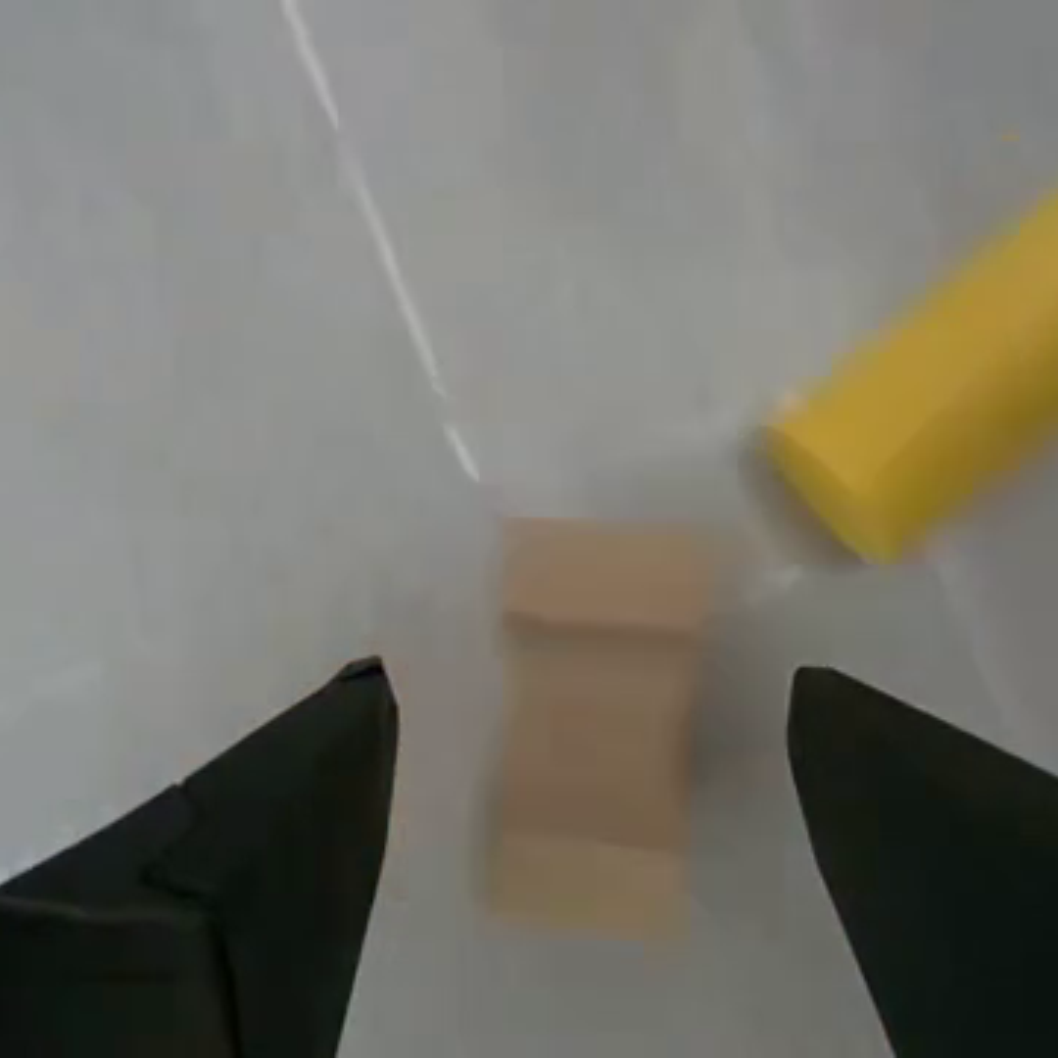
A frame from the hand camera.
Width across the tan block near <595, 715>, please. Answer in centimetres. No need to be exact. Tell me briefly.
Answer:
The tan block near <595, 715> is roughly 3 cm across.
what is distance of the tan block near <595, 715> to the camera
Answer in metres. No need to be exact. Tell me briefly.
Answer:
Looking through the camera, the tan block near <595, 715> is about 0.15 m away.
